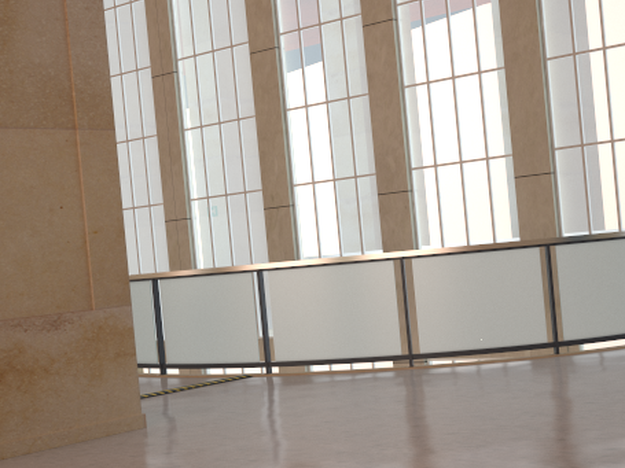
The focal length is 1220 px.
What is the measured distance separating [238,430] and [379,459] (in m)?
2.99

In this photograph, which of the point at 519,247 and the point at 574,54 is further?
the point at 574,54

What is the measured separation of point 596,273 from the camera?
18273mm

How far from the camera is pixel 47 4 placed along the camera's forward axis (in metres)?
13.8

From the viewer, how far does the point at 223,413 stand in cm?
1491

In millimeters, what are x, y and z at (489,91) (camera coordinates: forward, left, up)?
(23498, -3426, 2757)

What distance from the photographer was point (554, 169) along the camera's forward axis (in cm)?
2262

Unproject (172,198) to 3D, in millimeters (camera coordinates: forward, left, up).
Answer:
(29342, 3366, 854)

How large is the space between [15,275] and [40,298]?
0.40 meters

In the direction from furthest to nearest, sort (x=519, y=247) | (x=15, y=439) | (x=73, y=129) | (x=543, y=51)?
1. (x=543, y=51)
2. (x=519, y=247)
3. (x=73, y=129)
4. (x=15, y=439)

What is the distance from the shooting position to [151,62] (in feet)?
97.1

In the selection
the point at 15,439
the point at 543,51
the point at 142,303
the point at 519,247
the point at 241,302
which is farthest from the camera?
the point at 543,51

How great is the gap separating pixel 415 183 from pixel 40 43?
1226cm

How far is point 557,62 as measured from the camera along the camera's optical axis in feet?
73.9

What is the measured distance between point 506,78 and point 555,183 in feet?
7.29

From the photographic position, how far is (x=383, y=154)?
25075 millimetres

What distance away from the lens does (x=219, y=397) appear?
16753mm

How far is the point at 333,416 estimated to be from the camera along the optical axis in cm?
1374

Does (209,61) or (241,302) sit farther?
(209,61)

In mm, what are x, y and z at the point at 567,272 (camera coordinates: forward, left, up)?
(18153, -3834, -578)

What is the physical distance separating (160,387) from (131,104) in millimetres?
13006

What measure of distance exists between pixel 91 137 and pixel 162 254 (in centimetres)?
1594

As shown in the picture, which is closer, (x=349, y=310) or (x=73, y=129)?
(x=73, y=129)
